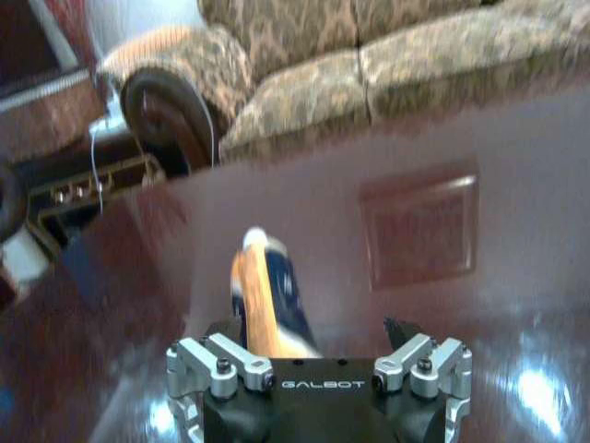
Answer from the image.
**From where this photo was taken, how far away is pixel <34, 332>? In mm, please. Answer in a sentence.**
As far as I can tell, pixel <34, 332> is 409mm from the camera.

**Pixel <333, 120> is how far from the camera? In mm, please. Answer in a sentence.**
Pixel <333, 120> has a depth from the camera of 966mm.

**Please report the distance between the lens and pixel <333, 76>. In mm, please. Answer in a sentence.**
From the viewpoint of this photo, pixel <333, 76> is 1112mm away.

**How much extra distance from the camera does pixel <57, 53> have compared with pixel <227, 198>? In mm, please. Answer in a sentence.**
The depth of pixel <57, 53> exceeds that of pixel <227, 198> by 1427mm.

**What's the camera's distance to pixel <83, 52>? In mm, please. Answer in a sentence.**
Along the camera's viewing axis, pixel <83, 52> is 1749mm out.

